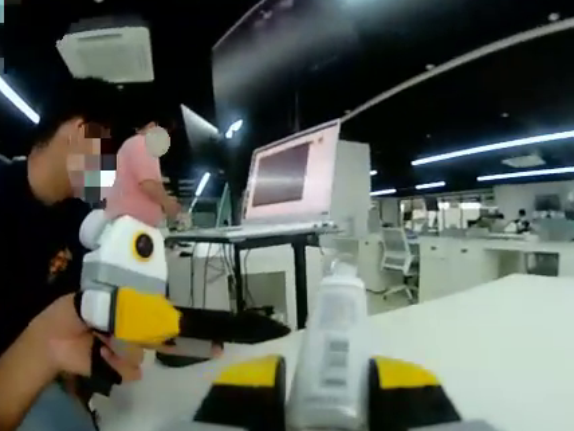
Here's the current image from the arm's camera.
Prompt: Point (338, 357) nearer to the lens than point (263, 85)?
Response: Yes.

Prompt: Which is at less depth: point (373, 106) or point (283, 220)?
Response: Point (283, 220).

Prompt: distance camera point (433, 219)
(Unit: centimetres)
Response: 469.1 cm.

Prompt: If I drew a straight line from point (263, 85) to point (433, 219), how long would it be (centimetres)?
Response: 482.8 cm.

